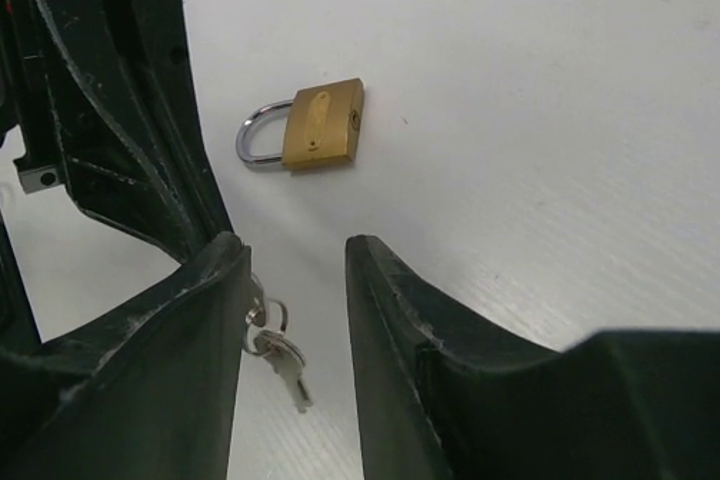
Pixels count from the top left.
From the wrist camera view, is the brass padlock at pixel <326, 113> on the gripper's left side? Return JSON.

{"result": false}

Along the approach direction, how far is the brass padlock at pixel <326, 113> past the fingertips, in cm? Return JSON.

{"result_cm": 19.9}

